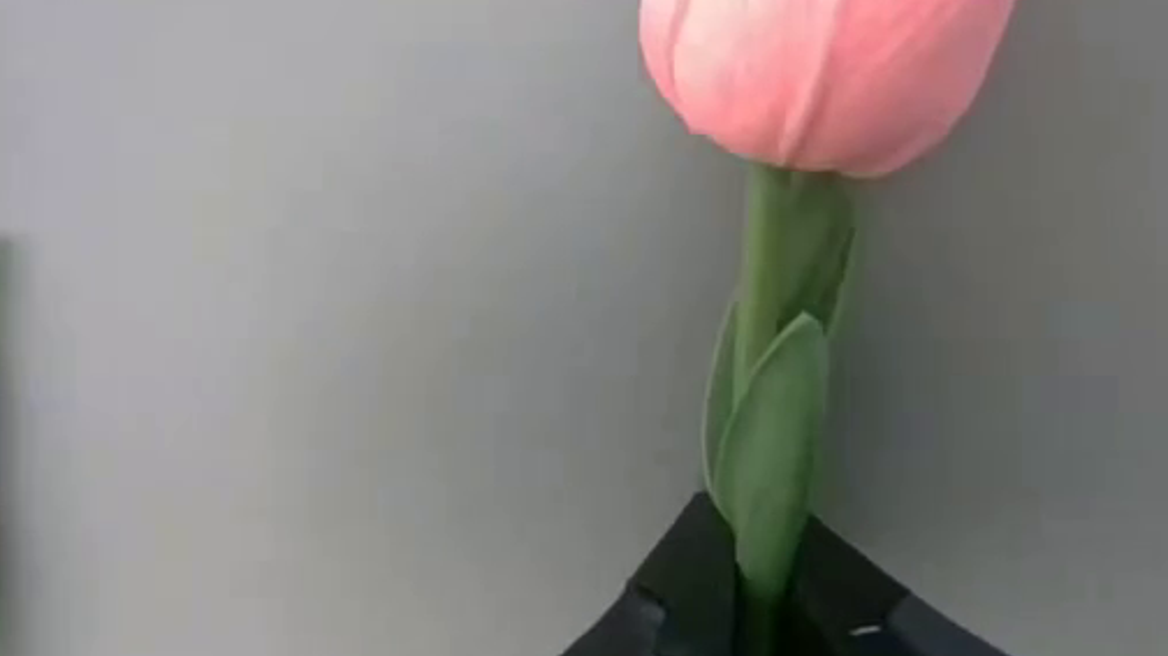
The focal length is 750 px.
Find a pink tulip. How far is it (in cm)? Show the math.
Pixel: (816, 61)
Edges: (650, 71), (986, 71)
Span in the image = 986 - 650 = 336 px
Actual span ~ 3.5 cm
Distance = focal length * actual span / span in the image = 750 * 3.5 / 336 = 7.8 cm
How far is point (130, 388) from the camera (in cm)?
12.0
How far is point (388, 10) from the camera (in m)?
0.10
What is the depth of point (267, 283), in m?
0.11
